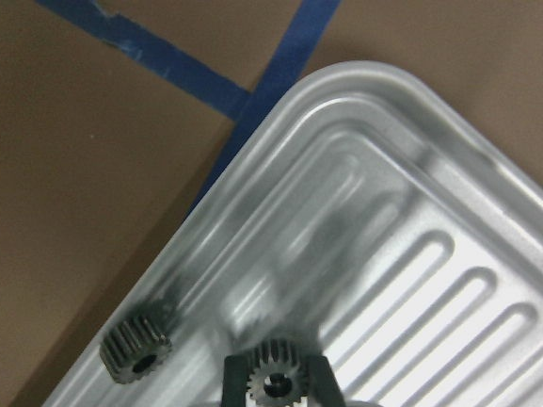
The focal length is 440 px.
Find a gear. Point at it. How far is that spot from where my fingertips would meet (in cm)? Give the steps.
Where the fingertips would meet: at (275, 383), depth: about 16.0 cm
Gear: at (135, 346), depth: about 14.3 cm
Ahead = object depth - fingertip depth = 14.3 - 16.0 = -1.7 cm
Right of the fingertips: about -4.7 cm
Down from the fingertips: about -1.9 cm
Straight-line distance = sqrt(ahead^2 + right^2 + down^2) = sqrt((-1.7)^2 + (-4.7)^2 + (-1.9)^2) = 5.3 cm
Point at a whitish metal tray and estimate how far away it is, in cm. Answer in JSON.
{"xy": [368, 228], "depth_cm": 14.4}
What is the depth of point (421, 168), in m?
0.14
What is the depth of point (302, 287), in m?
0.15
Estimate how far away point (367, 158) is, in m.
0.14
